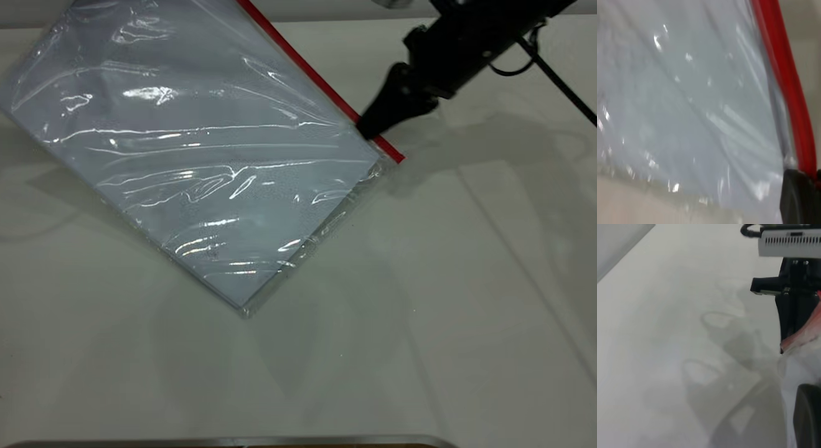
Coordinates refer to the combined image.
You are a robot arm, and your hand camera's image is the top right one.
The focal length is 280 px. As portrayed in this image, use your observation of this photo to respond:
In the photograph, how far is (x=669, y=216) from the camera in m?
0.200

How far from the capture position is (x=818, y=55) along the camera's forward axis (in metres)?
0.174

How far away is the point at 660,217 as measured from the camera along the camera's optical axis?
20.2 centimetres

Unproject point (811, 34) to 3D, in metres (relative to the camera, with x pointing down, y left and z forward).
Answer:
(-0.048, -0.062, 0.179)

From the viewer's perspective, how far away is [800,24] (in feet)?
0.603

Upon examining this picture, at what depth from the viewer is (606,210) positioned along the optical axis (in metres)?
0.226

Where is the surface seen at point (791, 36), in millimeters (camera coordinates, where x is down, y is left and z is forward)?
(-48, -53, 185)

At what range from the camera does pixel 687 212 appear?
0.654ft

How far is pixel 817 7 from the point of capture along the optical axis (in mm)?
182

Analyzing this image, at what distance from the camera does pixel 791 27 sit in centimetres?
18.7

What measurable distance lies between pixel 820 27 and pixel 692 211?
14.6cm

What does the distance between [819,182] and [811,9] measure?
0.383 feet
